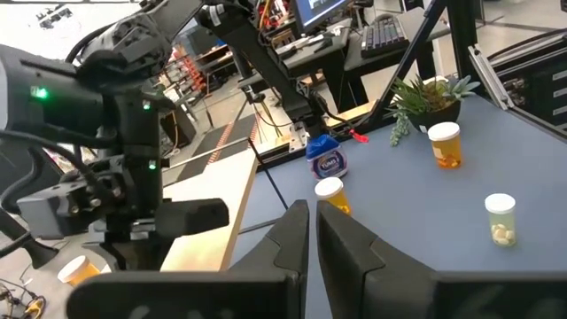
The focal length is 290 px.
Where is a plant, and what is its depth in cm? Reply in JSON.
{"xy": [422, 97], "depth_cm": 53.3}
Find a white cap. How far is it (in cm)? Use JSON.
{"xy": [444, 131], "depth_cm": 45.6}
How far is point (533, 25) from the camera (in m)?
2.53
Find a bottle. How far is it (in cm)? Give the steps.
Position in the image: (325, 155)
Edge pixels: (308, 164), (343, 151)
Size in the image = sqrt((343 - 308)**2 + (164 - 151)**2) = 37 px
Actual size ~ 7.2 cm
Distance from the camera = focal length * actual size / size in the image = 290 * 7.2 / 37 = 56.4 cm
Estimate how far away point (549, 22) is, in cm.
243.7
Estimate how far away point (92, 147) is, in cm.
24.4
